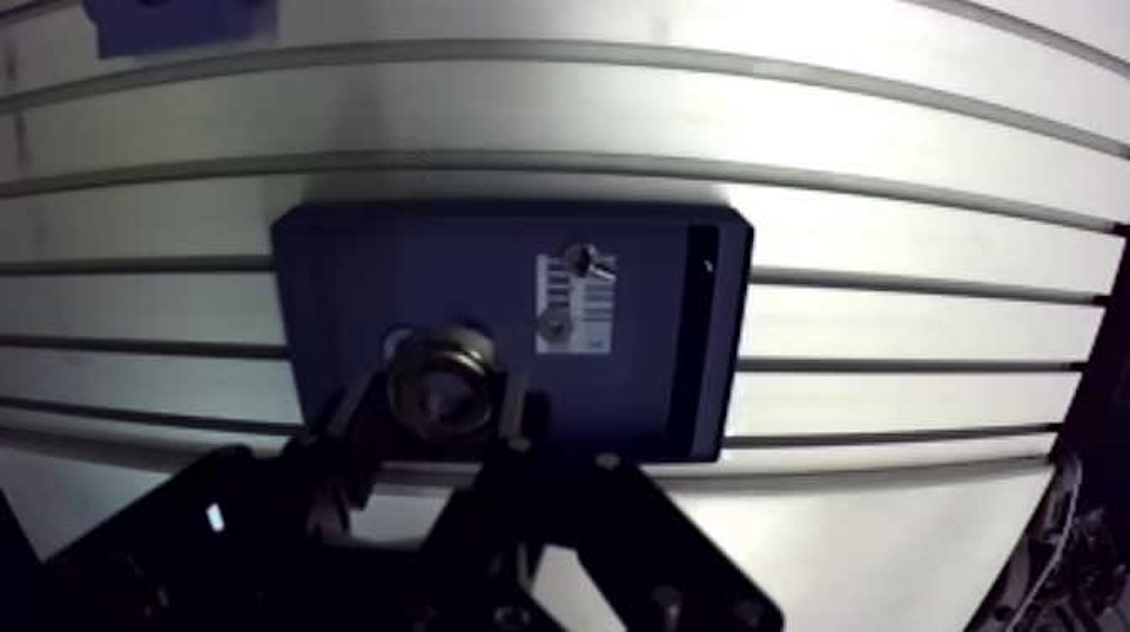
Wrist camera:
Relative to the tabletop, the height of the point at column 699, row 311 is 0.021 m.
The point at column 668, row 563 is 0.213 m above the tabletop.
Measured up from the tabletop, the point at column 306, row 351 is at 0.025 m.
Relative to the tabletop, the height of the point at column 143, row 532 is 0.211 m.
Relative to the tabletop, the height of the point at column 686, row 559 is 0.212 m.
